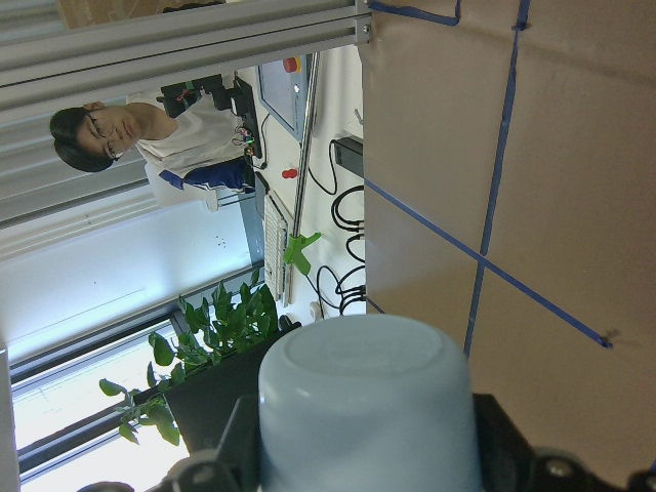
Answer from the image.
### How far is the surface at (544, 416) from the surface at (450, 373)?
Roughly 52.6 centimeters

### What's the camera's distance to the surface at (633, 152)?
Roughly 36.1 centimeters

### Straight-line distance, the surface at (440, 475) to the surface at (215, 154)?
Roughly 155.2 centimeters

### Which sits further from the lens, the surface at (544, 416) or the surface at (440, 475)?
The surface at (544, 416)

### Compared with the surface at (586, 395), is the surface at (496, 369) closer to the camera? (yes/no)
No

